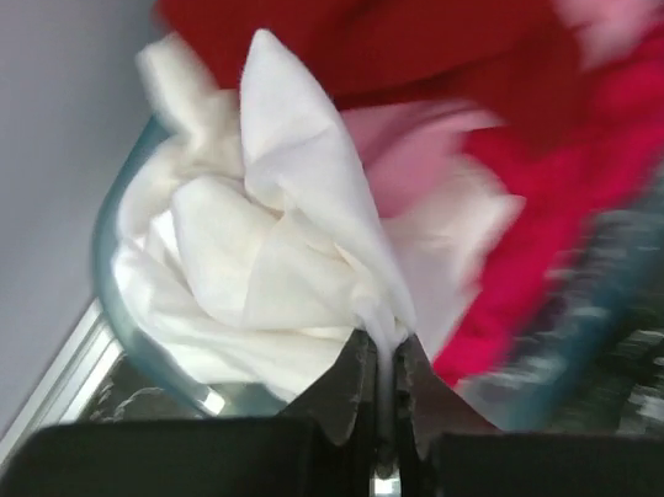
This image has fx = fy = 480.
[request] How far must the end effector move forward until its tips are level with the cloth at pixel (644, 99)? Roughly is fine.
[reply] 6 in
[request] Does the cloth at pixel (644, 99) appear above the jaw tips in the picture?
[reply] yes
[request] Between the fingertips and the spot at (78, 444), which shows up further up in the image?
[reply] the fingertips
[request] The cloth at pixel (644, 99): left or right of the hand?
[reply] right
